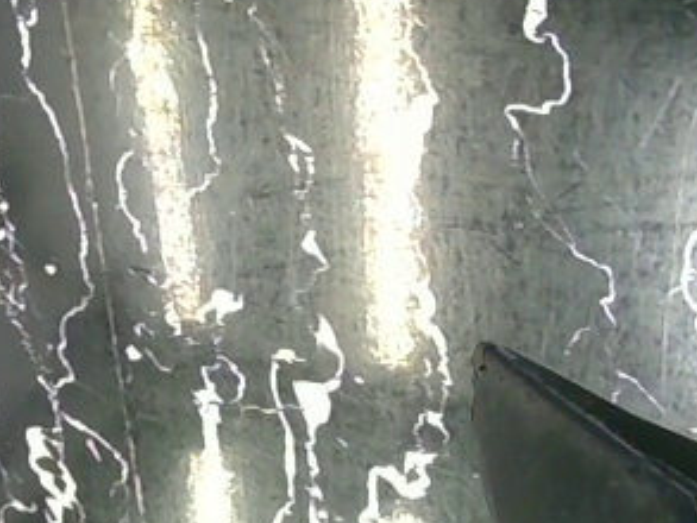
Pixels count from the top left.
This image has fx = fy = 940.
the table near (x=436, y=136) depth estimate = 11.0 in
camera range to the surface at (x=82, y=234) = 14.0 in
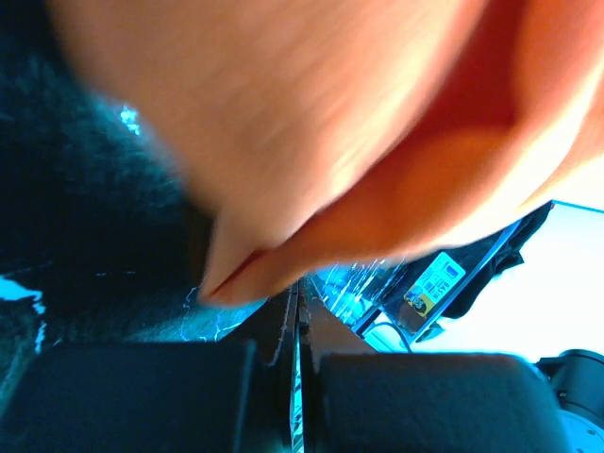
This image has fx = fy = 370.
the yellow sticker near (x=432, y=291) depth estimate = 23.7 in
camera range to the surface at (x=388, y=302) = 26.7 in
